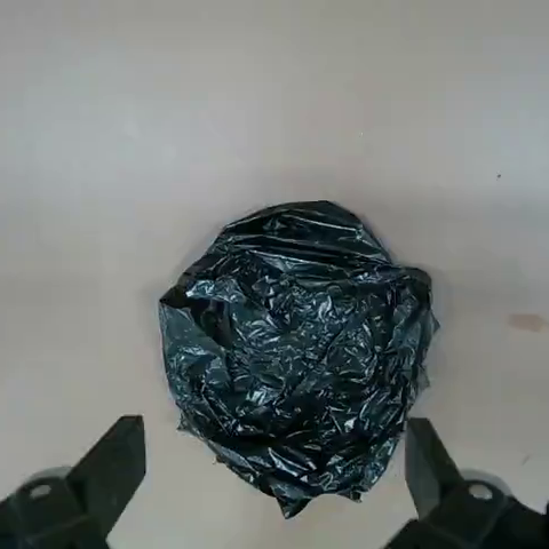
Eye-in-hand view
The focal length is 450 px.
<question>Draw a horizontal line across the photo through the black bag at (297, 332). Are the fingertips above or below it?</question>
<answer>below</answer>
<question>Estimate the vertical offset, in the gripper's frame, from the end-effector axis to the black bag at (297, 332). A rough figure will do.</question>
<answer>down 0.06 metres</answer>
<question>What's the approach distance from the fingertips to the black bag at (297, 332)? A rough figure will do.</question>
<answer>around 0.39 metres</answer>
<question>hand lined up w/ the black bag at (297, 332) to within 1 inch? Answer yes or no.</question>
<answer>no</answer>
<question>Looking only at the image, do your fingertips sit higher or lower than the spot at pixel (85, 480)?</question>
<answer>higher</answer>
